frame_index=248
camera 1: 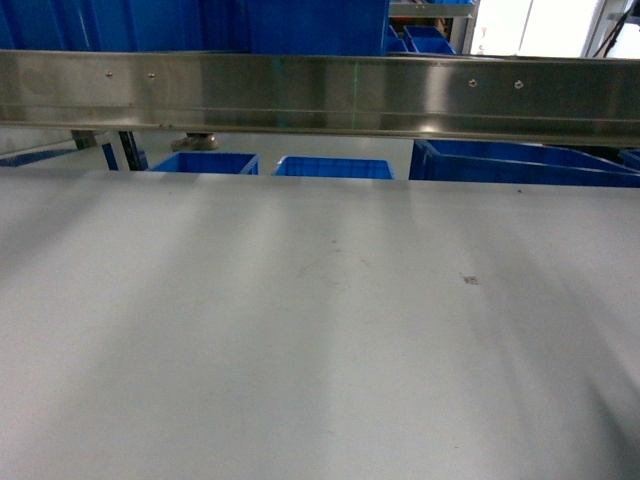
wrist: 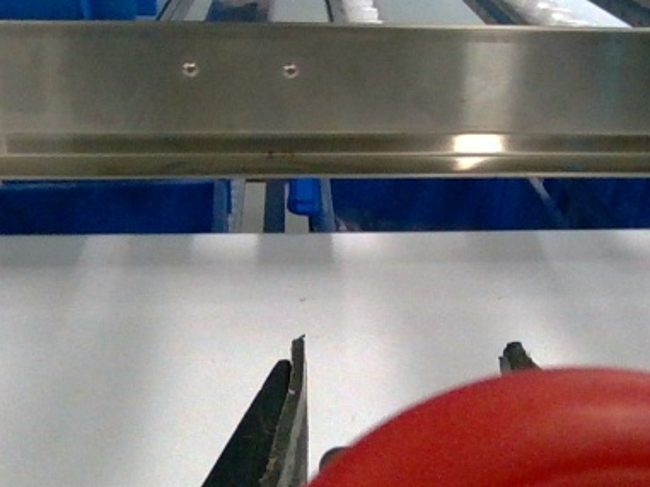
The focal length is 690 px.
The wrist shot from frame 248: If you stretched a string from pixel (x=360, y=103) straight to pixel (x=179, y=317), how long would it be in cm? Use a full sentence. The straight-line distance between pixel (x=360, y=103) and pixel (x=179, y=317) is 17.9 centimetres.
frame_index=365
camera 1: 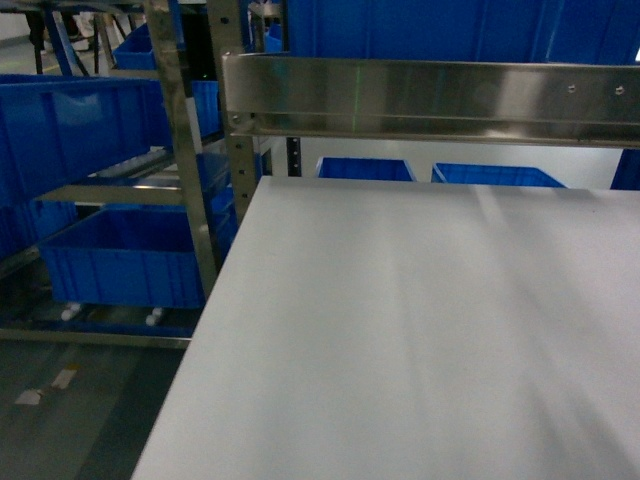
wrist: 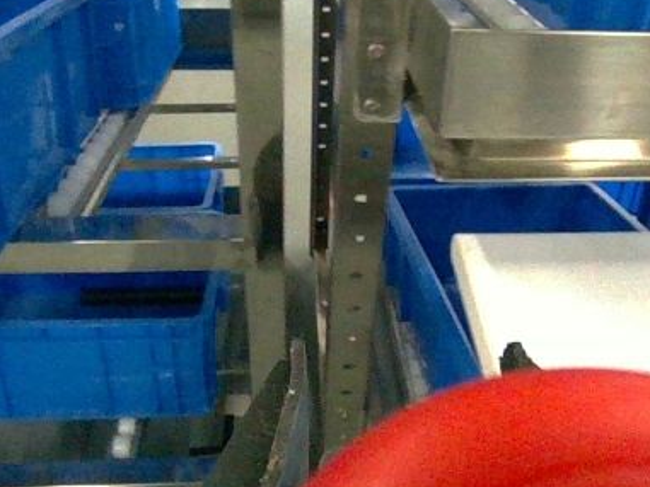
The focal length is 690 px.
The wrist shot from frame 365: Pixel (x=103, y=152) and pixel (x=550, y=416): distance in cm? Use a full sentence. As the crow flies, pixel (x=103, y=152) to pixel (x=550, y=416) is 80.7 centimetres.
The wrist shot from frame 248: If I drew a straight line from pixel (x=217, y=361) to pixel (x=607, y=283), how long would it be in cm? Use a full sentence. Going straight from pixel (x=217, y=361) to pixel (x=607, y=283) covers 25.8 centimetres.
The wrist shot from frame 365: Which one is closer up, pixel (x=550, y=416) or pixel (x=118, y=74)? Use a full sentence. From the camera's viewpoint, the closer of pixel (x=550, y=416) and pixel (x=118, y=74) is pixel (x=550, y=416).
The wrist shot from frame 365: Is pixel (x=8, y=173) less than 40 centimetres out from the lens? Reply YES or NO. NO
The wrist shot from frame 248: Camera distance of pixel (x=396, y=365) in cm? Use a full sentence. The depth of pixel (x=396, y=365) is 44.5 centimetres.
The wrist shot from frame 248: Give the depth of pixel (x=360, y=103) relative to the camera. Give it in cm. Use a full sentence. The distance between the lens and pixel (x=360, y=103) is 39.7 centimetres.
